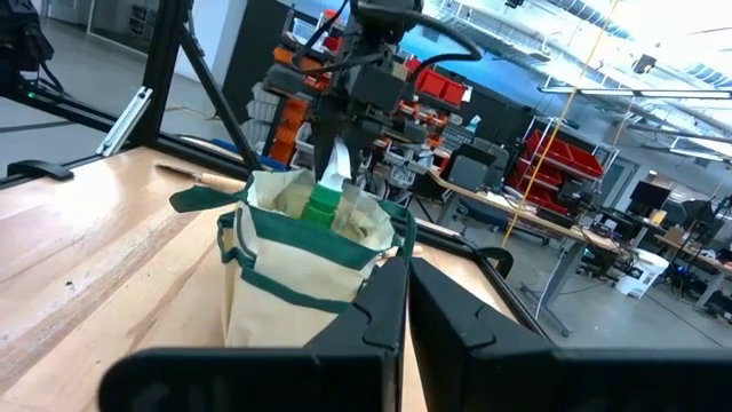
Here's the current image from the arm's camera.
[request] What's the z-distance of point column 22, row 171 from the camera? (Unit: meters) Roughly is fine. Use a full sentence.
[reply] The camera sees point column 22, row 171 at a depth of 0.46m.
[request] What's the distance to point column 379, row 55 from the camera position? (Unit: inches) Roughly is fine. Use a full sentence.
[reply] Point column 379, row 55 lies at roughly 14in from the camera.
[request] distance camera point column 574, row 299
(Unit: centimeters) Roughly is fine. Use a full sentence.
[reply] The depth of point column 574, row 299 is 365cm.
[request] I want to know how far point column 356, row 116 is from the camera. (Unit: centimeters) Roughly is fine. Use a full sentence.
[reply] The z-distance from the camera to point column 356, row 116 is 39cm.
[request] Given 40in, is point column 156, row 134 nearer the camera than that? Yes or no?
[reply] Yes.
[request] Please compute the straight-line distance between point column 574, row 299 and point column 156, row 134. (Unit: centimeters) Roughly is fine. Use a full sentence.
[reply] From point column 574, row 299 to point column 156, row 134 it is 398cm.
